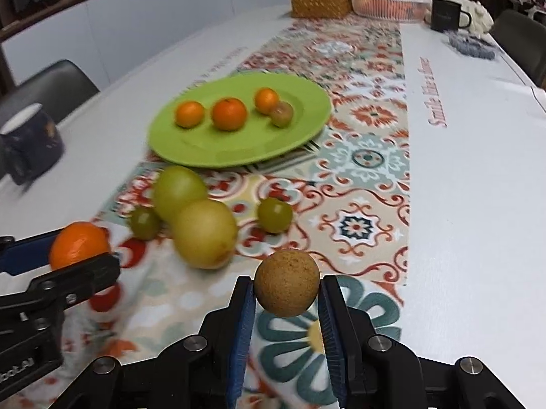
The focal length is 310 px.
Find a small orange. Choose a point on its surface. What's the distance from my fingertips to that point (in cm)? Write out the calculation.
Where the fingertips would meet: at (289, 287), depth ≈ 12.9 cm
Small orange: at (230, 113), depth ≈ 32.8 cm
Forward = object depth - fingertip depth = 32.8 - 12.9 = 19.9 cm
Right of the fingertips ≈ -6.3 cm
Down from the fingertips ≈ -13.4 cm
Total distance = sqrt(forward^2 + right^2 + down^2) = sqrt(19.9^2 + (-6.3)^2 + (-13.4)^2) = 24.8 cm
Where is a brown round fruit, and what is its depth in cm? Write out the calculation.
Pixel: (286, 278)
Edges: (286, 249), (286, 316)
Size in the image = 316 - 249 = 67 px
True size ≈ 2.5 cm
Distance from the camera = focal length * true size / size in the image = 310 * 2.5 / 67 = 11.6 cm
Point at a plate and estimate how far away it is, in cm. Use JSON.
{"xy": [205, 147], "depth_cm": 32.7}
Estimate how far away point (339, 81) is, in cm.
43.8
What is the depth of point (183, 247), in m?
0.20
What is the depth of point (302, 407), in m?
0.15
